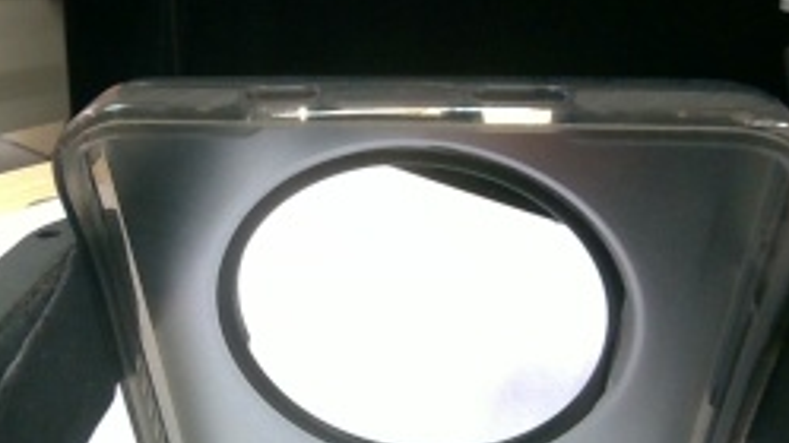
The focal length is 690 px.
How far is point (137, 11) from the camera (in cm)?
145.2
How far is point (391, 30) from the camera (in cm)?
141.6
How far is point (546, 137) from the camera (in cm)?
6.8
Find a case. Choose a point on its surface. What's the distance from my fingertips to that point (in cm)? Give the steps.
Where the fingertips would meet: at (395, 247), depth ~ 11.4 cm
Case: at (673, 169), depth ~ 6.8 cm
Forward = object depth - fingertip depth = 6.8 - 11.4 = -4.6 cm
Right of the fingertips ~ 2.4 cm
Down from the fingertips ~ -1.1 cm
Distance = sqrt(forward**2 + right**2 + down**2) = sqrt((-4.6)**2 + 2.4**2 + (-1.1)**2) = 5.3 cm
